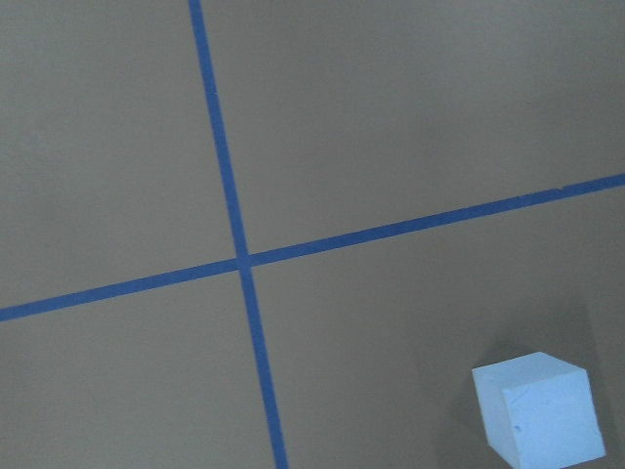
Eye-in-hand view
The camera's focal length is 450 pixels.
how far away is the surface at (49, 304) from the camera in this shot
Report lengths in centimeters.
35.9 centimeters.

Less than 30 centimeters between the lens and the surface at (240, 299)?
No.

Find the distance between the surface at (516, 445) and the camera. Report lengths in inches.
12.2 inches.

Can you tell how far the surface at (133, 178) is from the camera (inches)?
14.4 inches.

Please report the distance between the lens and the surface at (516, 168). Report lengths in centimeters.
37.6 centimeters.

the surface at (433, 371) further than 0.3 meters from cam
Yes.

